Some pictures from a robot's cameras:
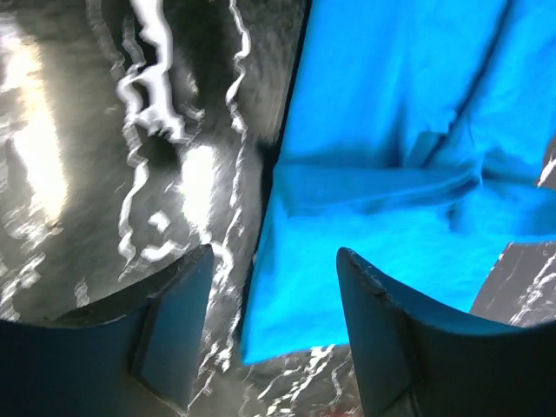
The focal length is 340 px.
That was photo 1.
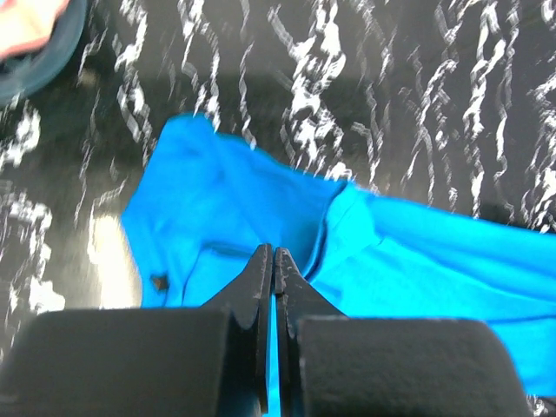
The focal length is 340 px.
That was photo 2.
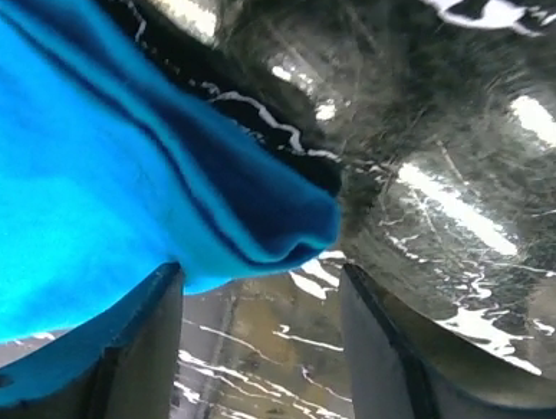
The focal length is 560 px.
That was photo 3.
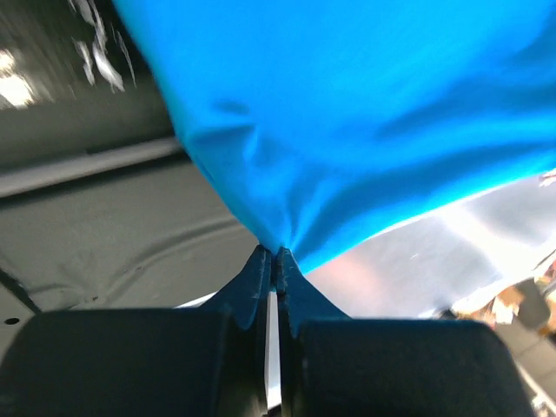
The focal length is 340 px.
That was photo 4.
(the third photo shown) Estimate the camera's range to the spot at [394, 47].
96 mm
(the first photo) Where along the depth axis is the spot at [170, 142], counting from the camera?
165 mm
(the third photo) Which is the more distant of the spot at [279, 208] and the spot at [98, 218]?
The spot at [98, 218]
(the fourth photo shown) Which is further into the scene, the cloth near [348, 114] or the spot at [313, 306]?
The cloth near [348, 114]
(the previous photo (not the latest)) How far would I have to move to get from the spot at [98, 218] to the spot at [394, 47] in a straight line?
90 mm
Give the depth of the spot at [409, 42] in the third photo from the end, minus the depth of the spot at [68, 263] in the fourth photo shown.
197 mm
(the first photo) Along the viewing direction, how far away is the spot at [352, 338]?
101 mm
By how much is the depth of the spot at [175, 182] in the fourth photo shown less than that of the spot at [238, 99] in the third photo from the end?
157 mm
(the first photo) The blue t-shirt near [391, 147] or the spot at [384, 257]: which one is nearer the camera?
The blue t-shirt near [391, 147]
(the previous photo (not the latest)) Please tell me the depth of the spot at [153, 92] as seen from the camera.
104 mm
